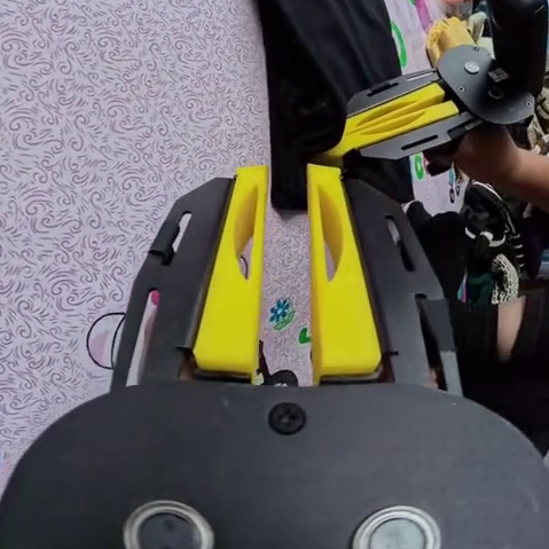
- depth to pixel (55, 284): 5 in
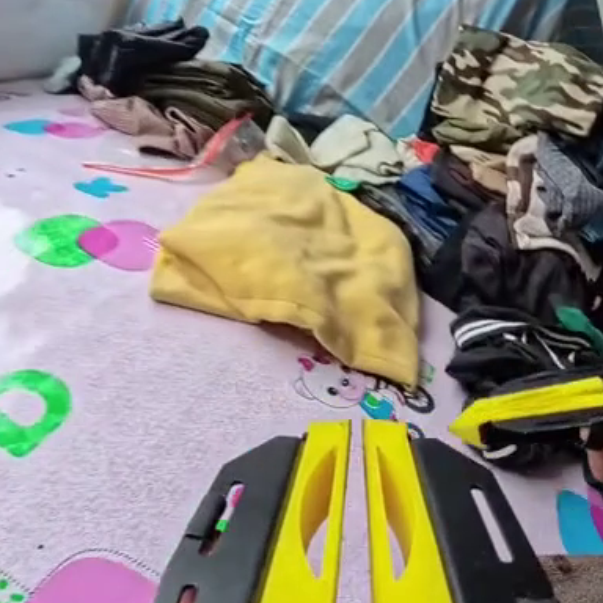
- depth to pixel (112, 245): 20 in
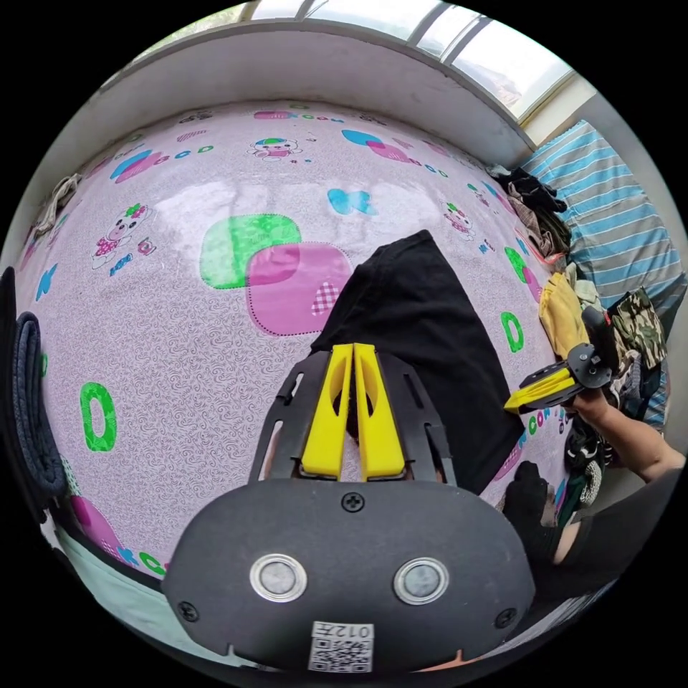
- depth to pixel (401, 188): 13 in
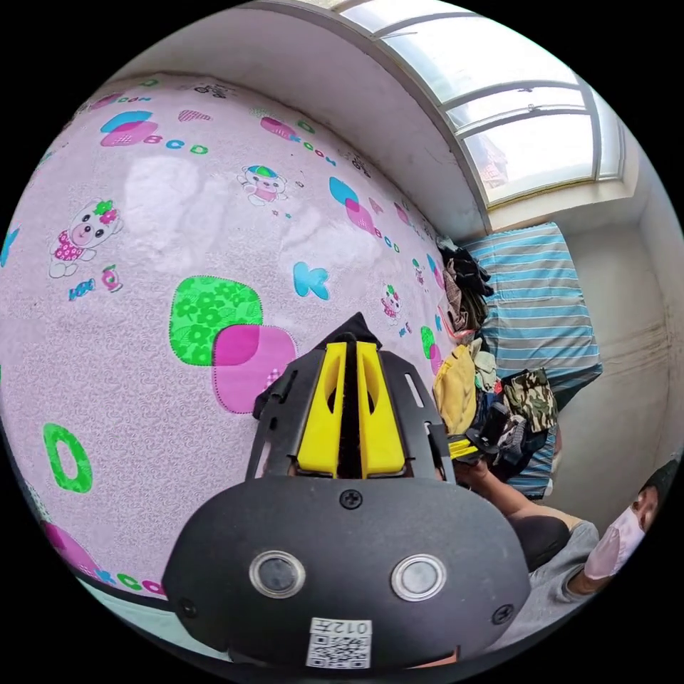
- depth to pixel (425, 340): 26 in
